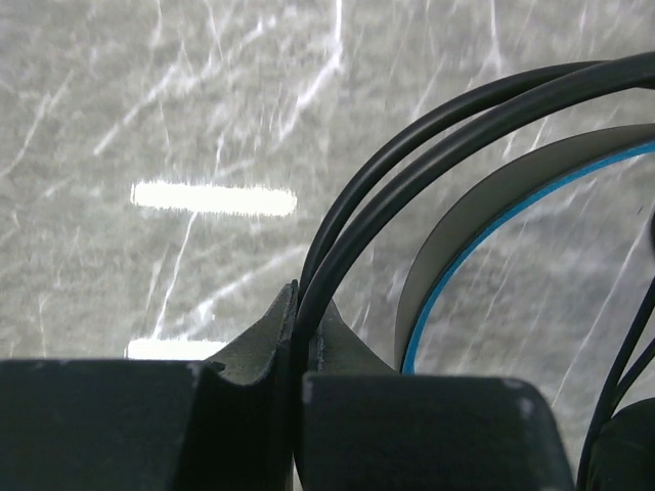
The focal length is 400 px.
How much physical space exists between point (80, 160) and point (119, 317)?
11.1 centimetres

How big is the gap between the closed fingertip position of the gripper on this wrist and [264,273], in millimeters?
134

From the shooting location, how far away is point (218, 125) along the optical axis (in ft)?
0.90

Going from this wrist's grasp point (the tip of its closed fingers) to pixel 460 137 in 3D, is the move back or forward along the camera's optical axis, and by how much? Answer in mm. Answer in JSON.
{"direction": "back", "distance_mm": 61}

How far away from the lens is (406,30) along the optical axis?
276mm

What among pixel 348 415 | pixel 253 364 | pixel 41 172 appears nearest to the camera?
pixel 348 415

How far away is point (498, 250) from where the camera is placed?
0.28 metres

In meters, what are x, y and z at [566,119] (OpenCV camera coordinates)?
(0.171, -0.092, 0.282)

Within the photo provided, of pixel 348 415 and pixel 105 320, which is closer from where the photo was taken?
pixel 348 415

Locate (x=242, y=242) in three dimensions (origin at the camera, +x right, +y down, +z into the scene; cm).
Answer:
(-5.8, -0.4, 27.7)

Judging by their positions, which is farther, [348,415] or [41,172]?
[41,172]

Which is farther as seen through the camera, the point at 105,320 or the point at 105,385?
the point at 105,320

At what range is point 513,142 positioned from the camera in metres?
0.28

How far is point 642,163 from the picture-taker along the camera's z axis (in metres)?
0.28

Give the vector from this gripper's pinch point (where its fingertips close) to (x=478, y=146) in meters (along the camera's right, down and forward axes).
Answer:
(0.040, -0.040, -0.060)

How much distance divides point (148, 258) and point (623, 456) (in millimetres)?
274

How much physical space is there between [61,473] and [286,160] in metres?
0.26

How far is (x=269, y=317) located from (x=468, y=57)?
0.26m

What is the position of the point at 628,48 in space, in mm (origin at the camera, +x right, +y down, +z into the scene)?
(215, -142, 282)

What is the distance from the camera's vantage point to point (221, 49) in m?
0.27

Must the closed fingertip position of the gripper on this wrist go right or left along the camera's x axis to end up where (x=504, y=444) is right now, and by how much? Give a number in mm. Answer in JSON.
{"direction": "right", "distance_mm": 19}

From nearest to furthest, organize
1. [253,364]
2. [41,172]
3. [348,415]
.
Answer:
[348,415]
[253,364]
[41,172]

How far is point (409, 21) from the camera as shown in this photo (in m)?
0.28

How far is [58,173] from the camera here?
271 mm

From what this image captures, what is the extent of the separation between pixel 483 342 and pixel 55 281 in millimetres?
302

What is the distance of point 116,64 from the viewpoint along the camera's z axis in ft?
0.89

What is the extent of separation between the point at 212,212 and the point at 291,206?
0.178 feet
